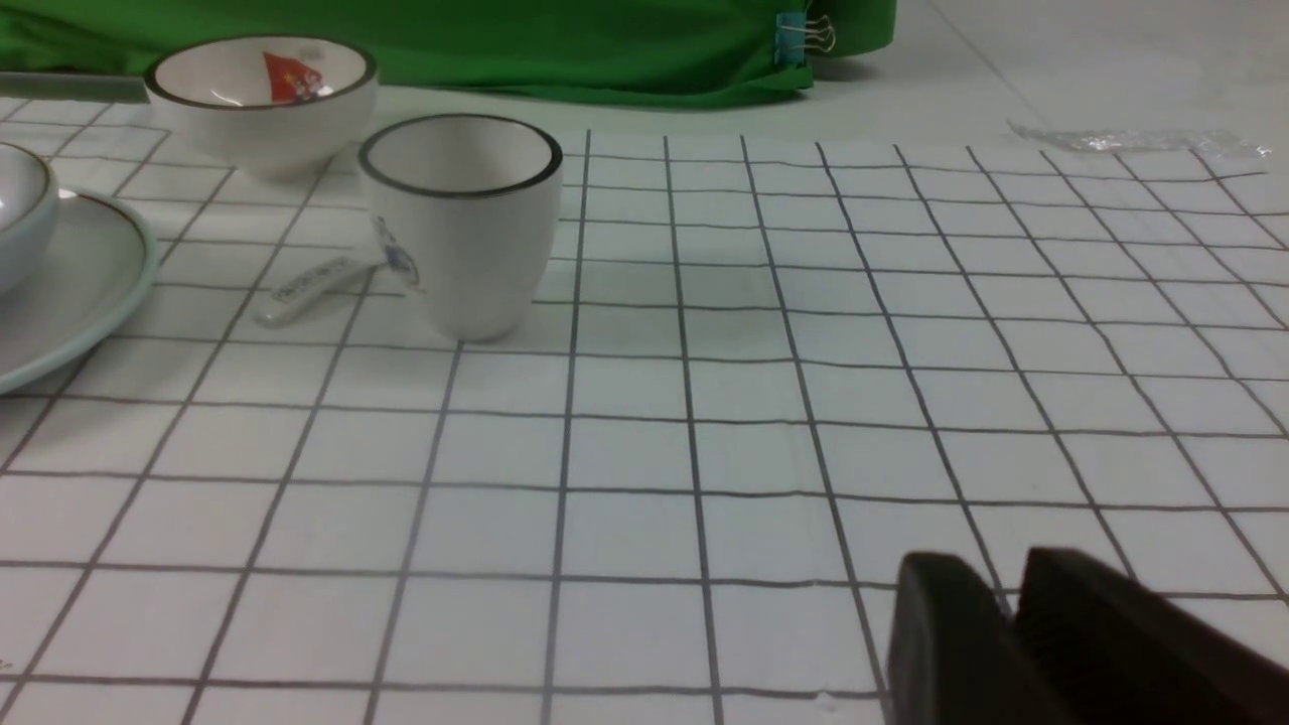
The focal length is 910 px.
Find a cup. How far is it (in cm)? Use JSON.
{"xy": [458, 169], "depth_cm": 39.6}
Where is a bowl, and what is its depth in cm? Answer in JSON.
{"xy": [262, 82], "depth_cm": 52.1}
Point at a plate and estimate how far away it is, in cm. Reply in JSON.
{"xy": [87, 288], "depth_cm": 39.4}
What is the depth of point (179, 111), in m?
0.447
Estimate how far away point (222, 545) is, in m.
0.299
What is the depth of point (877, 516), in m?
0.330
